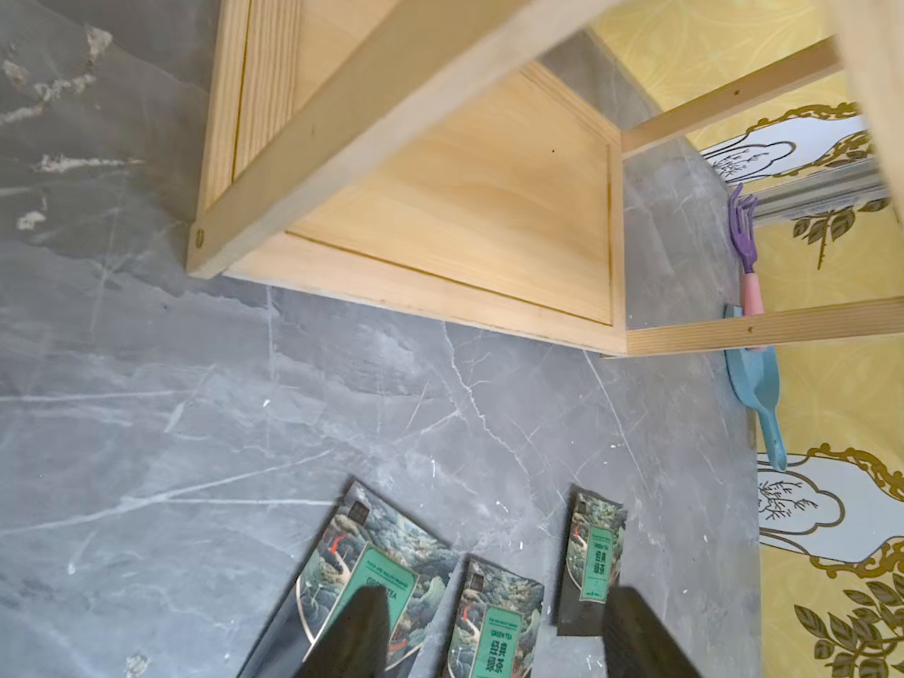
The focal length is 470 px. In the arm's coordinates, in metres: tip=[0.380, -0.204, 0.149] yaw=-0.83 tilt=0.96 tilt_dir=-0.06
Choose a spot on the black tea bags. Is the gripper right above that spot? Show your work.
Black tea bags: at (489, 646)
Where the gripper would land: (242, 513)
Offset right in the picture ~ 0.143 m
Offset up in the picture ~ -0.091 m
Picture right, in the arm's axes = (cos(yaw), sin(yaw)) = (cos(-0.83), sin(-0.83)) = (0.675, -0.738)
Picture up, in the arm's axes = (-sin(yaw), cos(yaw)) = (0.738, 0.675)
Move = offset right * picture right + offset up * picture up = 0.143 * (0.675, -0.738) + (-0.091) * (0.738, 0.675) = (0.029, -0.167) m
Goal = tip + move = (0.380, -0.204) + (0.029, -0.167) = (0.409, -0.371) m
Length of the move = sqrt(0.029**2 + (-0.167)**2) = 0.169 m
Lined up (within 0.02 m)? 0.169 >= 0.02, so no
